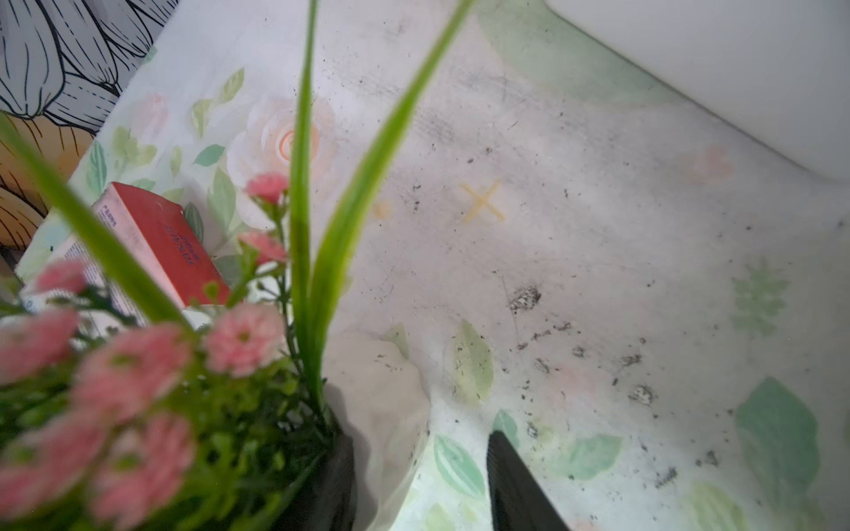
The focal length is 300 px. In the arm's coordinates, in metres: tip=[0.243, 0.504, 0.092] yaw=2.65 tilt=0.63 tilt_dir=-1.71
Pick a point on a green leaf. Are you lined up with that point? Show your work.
Green leaf: at (456, 465)
Spot straight below the gripper: (451, 390)
Offset right in the picture: about 0.002 m
Offset up in the picture: about -0.038 m
Picture right, in the arm's axes = (cos(yaw), sin(yaw)) = (cos(2.65), sin(2.65)) = (-0.882, 0.472)
Picture up, in the arm's axes = (-sin(yaw), cos(yaw)) = (-0.472, -0.882)
Move = offset right * picture right + offset up * picture up = 0.002 * (-0.882, 0.472) + (-0.038) * (-0.472, -0.882) = (0.016, 0.034) m
New position = tip + move = (0.243, 0.504) + (0.016, 0.034) = (0.259, 0.538) m
Length of the move = sqrt(0.016^2 + 0.034^2) = 0.038 m
Lined up (within 0.02 m)? 0.038 >= 0.02, so no
